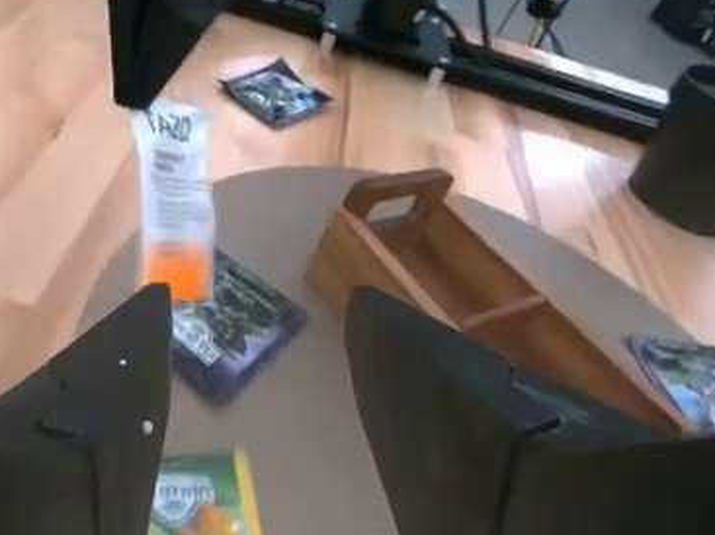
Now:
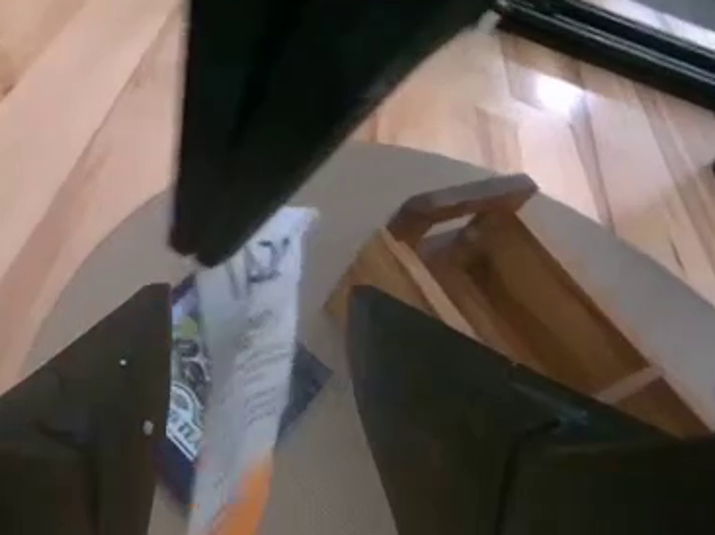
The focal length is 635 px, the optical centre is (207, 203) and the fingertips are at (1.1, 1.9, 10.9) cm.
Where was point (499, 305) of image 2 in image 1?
[445, 276]
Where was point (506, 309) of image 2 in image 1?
[451, 278]
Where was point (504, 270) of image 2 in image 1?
[440, 245]
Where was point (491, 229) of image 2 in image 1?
[425, 213]
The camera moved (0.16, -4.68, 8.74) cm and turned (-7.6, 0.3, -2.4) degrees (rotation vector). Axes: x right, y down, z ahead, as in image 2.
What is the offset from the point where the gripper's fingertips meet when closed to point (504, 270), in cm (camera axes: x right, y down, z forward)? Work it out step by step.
In image 1: (440, 245)
Lens distortion: small
With the camera's turn undone = (440, 245) rotated by (7.6, -0.3, 2.4) degrees = (436, 170)
Disparity in y = 170 - 270 = -100 px
Pixels from centre = 170 - 203 = -33 px
Depth = (focal length * move down - pixels from centre * move ahead) / disparity = (635 * (-4.68) - (-33) * 8.74) / (-100) = (-2971.8 - (-288.42)) / (-100) = -2683.38 / (-100) = 26.8 cm
Right of the camera = (x - centre x) * depth / focal length = (504 - 207) * 26.8 / 635 = 12.5 cm
Down from the camera = (y - centre y) * depth / focal length = (270 - 203) * 26.8 / 635 = 2.8 cm
Offset = (right, down, depth) - fingertips = (12.5, 2.8, 26.8) - (1.1, 1.9, 10.9) = (11.4, 0.9, 15.9) cm
Between the fingers? no
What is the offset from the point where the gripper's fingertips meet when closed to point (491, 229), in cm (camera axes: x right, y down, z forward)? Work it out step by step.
In image 1: (425, 213)
Lens distortion: small
With the camera's turn undone = (425, 213) rotated by (7.6, -0.3, 2.4) degrees = (424, 138)
Disparity in y = 138 - 229 = -91 px
Pixels from centre = 138 - 203 = -65 px
Depth = (focal length * move down - pixels from centre * move ahead) / disparity = (635 * (-4.68) - (-65) * 8.74) / (-91) = (-2971.8 - (-568.1)) / (-91) = -2403.7 / (-91) = 26.4 cm
Right of the camera = (x - centre x) * depth / focal length = (491 - 207) * 26.4 / 635 = 11.8 cm
Down from the camera = (y - centre y) * depth / focal length = (229 - 203) * 26.4 / 635 = 1.1 cm
Offset = (right, down, depth) - fingertips = (11.8, 1.1, 26.4) - (1.1, 1.9, 10.9) = (10.7, -0.8, 15.5) cm
Between the fingers? no
